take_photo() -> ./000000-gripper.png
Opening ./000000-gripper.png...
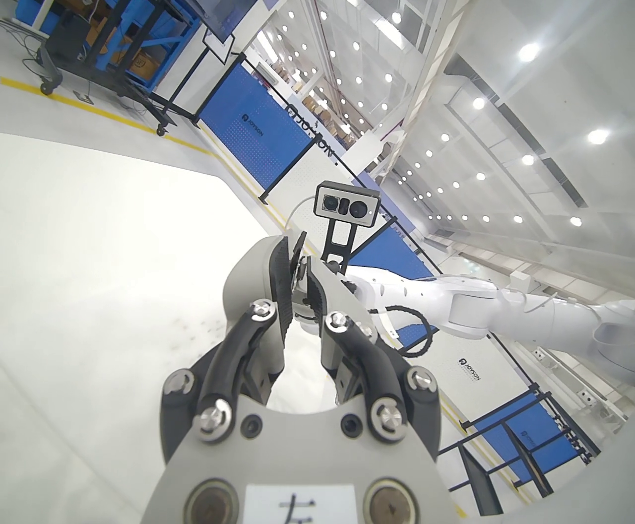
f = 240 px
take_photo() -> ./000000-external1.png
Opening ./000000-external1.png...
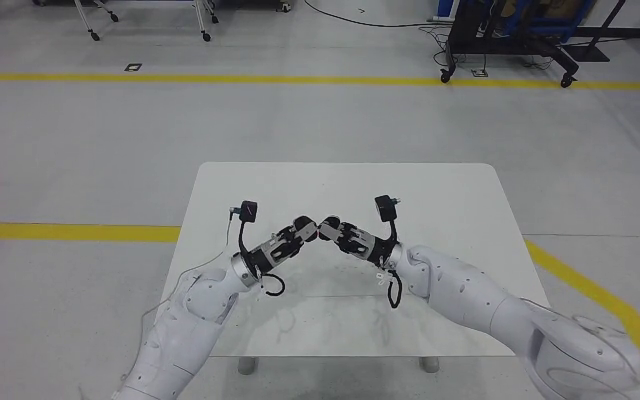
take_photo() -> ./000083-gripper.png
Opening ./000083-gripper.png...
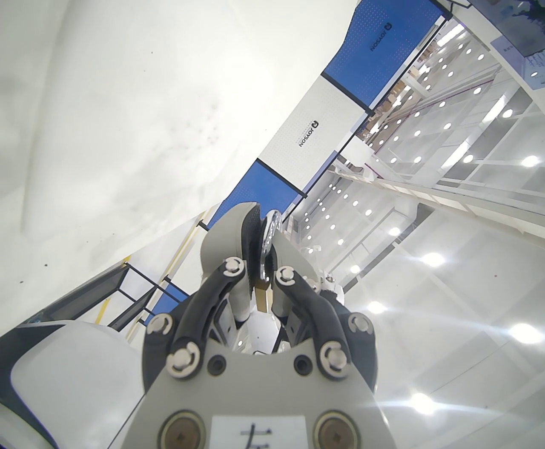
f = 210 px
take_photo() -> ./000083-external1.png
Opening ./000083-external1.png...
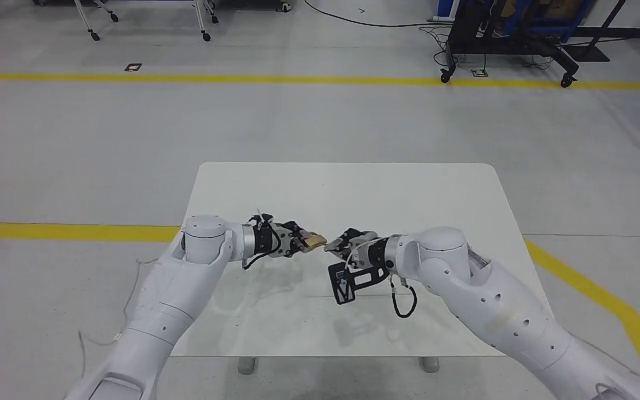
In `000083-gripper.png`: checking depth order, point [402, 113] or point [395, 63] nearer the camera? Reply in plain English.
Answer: Point [395, 63] is closest.
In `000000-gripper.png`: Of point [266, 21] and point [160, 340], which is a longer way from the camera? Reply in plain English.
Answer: Point [266, 21] is further.
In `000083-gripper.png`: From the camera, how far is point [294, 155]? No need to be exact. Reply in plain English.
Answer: That's 307 centimetres.
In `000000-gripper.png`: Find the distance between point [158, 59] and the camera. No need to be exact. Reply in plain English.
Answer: Maybe 235 centimetres.
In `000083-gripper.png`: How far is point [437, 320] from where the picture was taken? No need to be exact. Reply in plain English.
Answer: Approximately 657 centimetres.
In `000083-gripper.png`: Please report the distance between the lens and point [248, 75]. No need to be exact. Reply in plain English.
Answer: I'd estimate 24 centimetres.
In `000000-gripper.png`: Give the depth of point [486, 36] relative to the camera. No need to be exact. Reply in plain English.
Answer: Around 291 centimetres.
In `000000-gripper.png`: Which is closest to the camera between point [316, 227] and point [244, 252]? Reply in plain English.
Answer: Point [244, 252] is closest.
